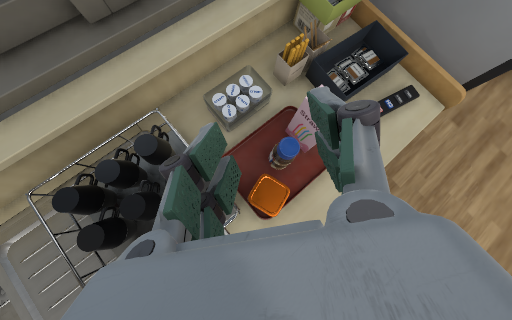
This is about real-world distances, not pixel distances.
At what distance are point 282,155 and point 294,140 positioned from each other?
0.142 ft

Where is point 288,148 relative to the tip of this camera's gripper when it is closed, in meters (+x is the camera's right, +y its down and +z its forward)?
(0.063, -0.017, 0.280)

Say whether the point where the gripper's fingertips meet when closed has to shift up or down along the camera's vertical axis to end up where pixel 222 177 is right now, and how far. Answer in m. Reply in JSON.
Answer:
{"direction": "down", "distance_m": 0.021}

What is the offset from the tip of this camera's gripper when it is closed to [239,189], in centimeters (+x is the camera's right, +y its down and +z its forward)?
(-5.6, 9.1, 38.9)

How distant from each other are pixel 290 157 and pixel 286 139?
41 mm

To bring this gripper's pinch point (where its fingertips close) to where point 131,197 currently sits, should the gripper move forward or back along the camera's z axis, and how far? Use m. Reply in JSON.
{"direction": "forward", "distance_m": 0.243}

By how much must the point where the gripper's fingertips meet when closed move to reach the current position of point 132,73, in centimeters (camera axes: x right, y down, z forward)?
(-28.2, -18.2, 27.7)

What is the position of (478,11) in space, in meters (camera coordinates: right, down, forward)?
(0.610, -0.407, 0.505)

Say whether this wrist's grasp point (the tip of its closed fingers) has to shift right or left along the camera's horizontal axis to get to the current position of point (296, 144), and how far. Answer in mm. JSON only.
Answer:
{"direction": "right", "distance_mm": 81}

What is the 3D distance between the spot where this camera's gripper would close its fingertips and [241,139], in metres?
0.43

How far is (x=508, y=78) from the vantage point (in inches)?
66.72

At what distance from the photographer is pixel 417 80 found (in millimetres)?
643

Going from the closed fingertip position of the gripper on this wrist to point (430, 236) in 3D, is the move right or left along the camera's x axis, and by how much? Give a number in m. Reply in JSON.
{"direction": "right", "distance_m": 0.017}

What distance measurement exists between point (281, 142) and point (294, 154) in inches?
1.54

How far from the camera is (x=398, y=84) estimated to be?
2.072 feet

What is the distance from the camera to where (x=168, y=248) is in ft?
0.16

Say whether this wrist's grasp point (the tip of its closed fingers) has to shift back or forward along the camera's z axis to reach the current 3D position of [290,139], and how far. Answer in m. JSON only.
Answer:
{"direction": "forward", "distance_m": 0.285}

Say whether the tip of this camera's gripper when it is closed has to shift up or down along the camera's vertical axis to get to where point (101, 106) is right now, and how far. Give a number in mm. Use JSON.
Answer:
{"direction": "up", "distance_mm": 107}

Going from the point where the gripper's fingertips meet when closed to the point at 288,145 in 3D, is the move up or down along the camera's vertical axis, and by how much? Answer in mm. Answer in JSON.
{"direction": "up", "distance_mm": 24}

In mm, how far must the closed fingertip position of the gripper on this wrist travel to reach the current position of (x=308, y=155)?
449
